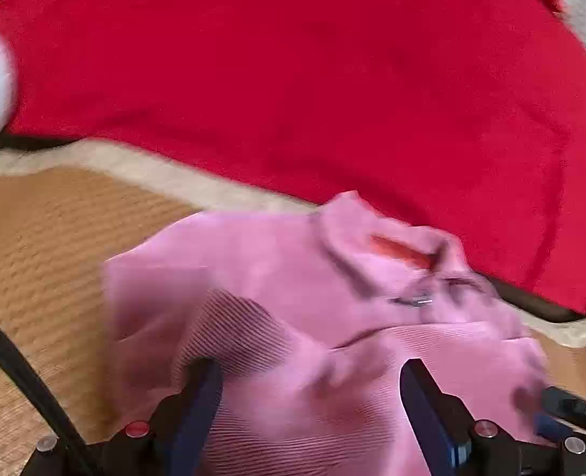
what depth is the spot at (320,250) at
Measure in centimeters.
Its depth is about 29.8cm.
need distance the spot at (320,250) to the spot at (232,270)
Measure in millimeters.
Roughly 88mm.
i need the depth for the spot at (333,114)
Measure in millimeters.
Somewhere near 348mm.
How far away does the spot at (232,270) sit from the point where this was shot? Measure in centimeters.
24.8cm from the camera.
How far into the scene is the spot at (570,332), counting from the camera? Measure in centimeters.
The spot at (570,332) sits about 42.7cm away.
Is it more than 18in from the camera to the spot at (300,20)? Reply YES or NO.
NO
